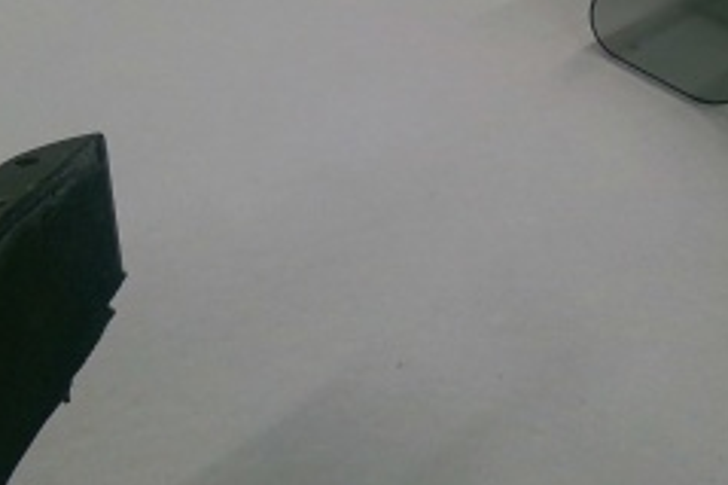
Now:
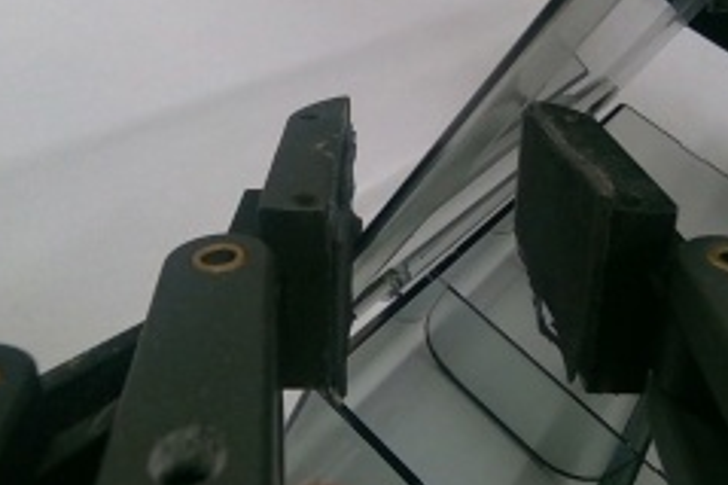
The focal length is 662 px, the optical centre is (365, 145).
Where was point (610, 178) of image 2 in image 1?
on the gripper
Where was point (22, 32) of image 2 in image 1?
out of view
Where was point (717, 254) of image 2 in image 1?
on the gripper
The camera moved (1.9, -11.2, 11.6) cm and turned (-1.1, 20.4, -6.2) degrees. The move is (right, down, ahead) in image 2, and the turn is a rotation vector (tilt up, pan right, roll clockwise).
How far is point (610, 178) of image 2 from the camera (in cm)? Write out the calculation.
Match in image 1: it moves with the camera, so can't triangulate
Depth by eye ≈ 6.9 cm
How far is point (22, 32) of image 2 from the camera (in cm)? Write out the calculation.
Match in image 1: out of view, so can't triangulate
Depth by eye ≈ 22.8 cm
